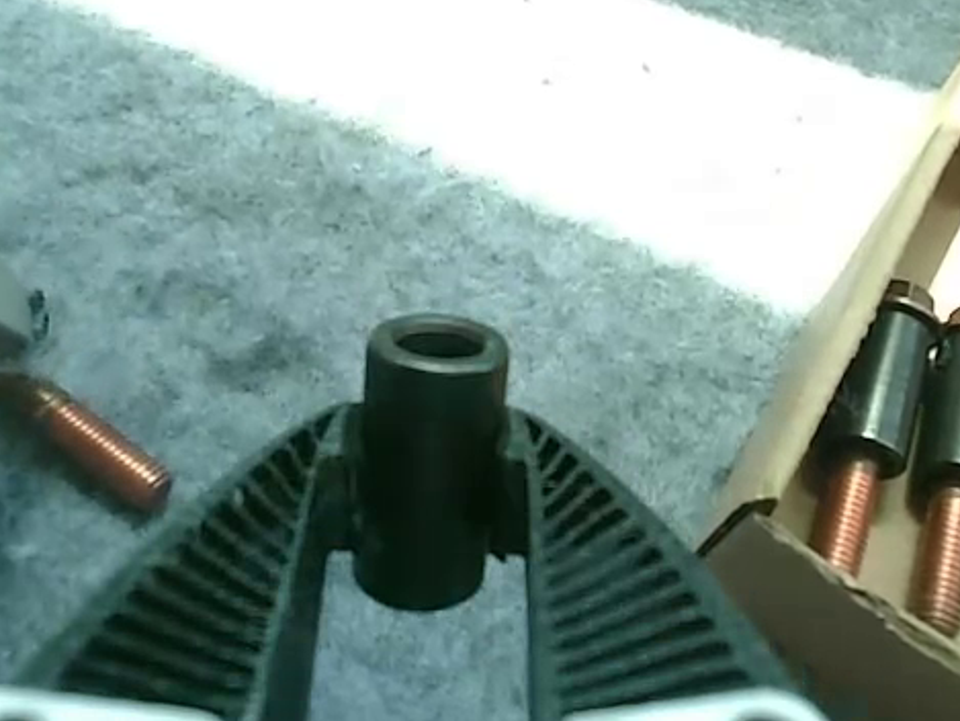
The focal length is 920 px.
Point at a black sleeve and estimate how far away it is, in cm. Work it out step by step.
Pixel: (432, 379)
Edges: (411, 611), (445, 316)
Size in the image = √((445 - 411)² + (611 - 316)²) = 297 px
Actual size ≈ 4.0 cm
Distance from the camera = focal length · actual size / size in the image = 920 · 4.0 / 297 = 12.4 cm
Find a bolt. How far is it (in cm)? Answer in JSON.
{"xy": [97, 451], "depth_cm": 18.8}
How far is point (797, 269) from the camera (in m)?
0.23
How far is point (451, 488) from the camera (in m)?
0.12
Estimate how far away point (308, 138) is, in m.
0.24
